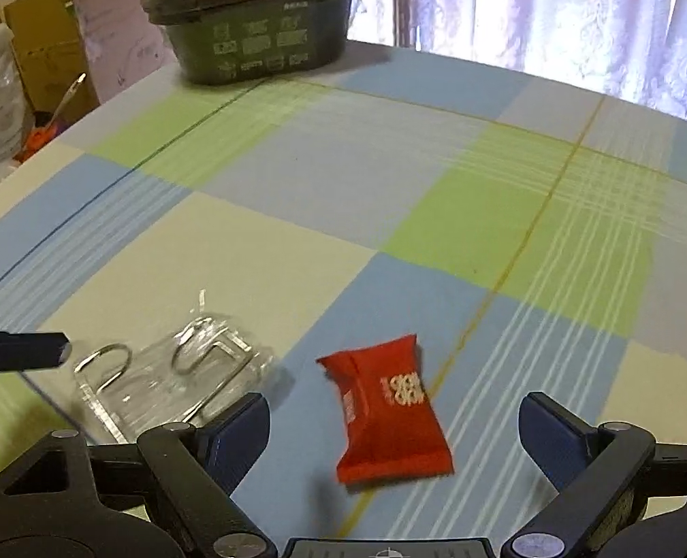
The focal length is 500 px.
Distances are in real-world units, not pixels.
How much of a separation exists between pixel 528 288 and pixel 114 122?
39.2cm

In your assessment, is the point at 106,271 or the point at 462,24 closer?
the point at 106,271

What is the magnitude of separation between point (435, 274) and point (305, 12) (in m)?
0.28

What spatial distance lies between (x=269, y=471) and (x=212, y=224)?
16.8cm

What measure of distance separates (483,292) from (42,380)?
9.56 inches

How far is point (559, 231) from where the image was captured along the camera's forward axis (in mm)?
284

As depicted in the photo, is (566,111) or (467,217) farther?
(566,111)

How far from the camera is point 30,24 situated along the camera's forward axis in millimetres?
863

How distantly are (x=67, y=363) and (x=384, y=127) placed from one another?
0.905 feet

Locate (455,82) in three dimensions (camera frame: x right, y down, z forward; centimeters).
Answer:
(9.8, -17.7, 42.8)

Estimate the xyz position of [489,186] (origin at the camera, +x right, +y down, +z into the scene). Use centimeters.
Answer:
(9.4, -6.1, 31.8)

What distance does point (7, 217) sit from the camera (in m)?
0.35

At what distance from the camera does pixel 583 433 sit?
0.10 meters

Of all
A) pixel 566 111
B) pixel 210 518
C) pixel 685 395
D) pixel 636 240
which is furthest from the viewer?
pixel 566 111

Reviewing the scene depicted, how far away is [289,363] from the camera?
23.8 cm

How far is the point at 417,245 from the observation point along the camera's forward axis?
0.933ft

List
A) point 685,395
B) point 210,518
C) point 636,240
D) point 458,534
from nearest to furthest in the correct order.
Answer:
point 210,518, point 458,534, point 685,395, point 636,240

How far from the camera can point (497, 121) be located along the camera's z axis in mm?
375

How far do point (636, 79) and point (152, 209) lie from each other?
1225 millimetres

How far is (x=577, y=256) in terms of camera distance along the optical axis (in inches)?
10.56

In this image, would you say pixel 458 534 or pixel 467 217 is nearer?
pixel 458 534

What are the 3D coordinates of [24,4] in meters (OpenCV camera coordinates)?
(-0.719, -0.597, 0.843)

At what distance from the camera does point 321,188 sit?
1.083 ft
